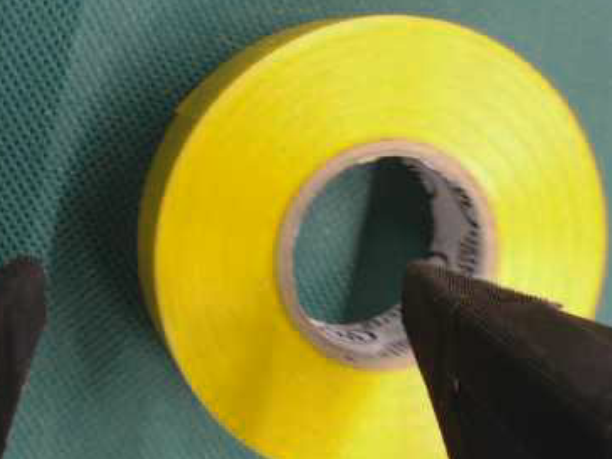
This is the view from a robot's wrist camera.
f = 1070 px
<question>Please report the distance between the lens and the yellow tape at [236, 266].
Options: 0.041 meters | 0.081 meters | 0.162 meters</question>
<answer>0.162 meters</answer>
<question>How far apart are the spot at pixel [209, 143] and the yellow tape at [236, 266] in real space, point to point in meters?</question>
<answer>0.019 meters</answer>
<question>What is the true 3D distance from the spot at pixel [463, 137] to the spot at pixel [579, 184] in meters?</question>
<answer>0.022 meters</answer>
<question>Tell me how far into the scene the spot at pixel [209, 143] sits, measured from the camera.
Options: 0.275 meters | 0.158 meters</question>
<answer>0.158 meters</answer>
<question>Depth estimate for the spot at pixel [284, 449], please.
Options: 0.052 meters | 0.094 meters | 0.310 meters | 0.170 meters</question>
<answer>0.170 meters</answer>
